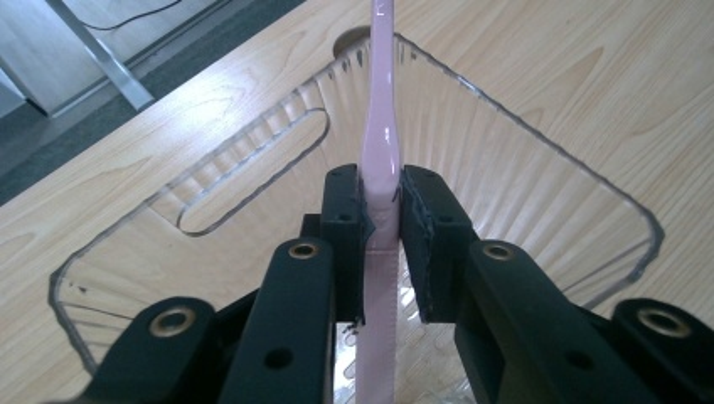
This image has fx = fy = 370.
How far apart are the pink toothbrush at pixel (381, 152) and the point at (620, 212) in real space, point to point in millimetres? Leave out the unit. 159
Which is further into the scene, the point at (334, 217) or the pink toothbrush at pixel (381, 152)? pink toothbrush at pixel (381, 152)
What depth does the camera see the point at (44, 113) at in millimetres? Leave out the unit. 1230
